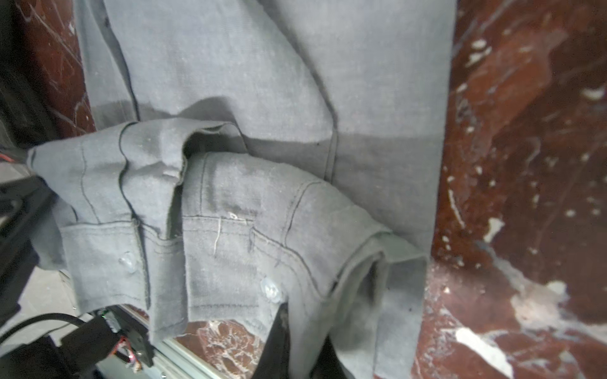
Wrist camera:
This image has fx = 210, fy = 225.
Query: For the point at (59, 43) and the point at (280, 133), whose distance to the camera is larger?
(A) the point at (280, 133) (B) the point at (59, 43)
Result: B
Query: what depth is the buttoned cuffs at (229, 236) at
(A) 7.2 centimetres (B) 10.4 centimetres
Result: B
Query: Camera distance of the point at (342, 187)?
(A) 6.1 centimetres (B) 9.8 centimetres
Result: B
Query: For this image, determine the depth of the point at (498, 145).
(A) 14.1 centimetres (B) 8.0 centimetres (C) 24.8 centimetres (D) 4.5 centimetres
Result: B
